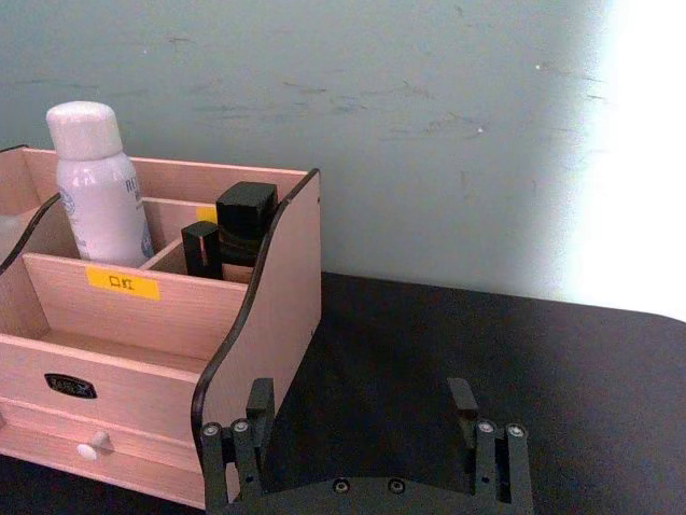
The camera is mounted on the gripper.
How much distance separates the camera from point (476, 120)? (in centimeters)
about 36.4 centimeters
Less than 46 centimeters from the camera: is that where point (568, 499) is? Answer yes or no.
yes
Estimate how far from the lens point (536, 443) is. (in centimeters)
about 27.1 centimeters
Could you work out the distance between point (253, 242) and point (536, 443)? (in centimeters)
about 21.9 centimeters
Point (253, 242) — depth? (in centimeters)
about 24.7 centimeters
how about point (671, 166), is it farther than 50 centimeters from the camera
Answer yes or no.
no
